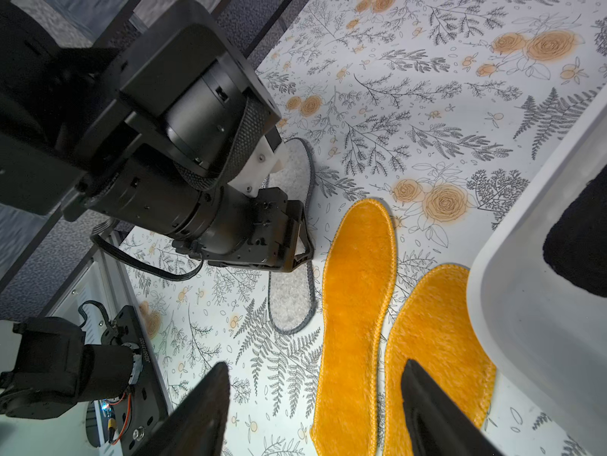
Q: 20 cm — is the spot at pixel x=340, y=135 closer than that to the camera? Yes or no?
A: no
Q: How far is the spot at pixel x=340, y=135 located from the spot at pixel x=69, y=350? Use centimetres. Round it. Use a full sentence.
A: A straight line from the spot at pixel x=340, y=135 to the spot at pixel x=69, y=350 would be 42 cm long.
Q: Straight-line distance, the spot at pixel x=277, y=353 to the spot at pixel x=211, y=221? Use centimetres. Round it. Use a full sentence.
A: The segment joining the spot at pixel x=277, y=353 and the spot at pixel x=211, y=221 has a length of 16 cm.
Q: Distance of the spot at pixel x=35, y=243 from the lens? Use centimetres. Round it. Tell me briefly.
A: The depth of the spot at pixel x=35, y=243 is 51 cm.
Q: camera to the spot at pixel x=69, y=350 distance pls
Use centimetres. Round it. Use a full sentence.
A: From the look of it, the spot at pixel x=69, y=350 is 31 cm from the camera.
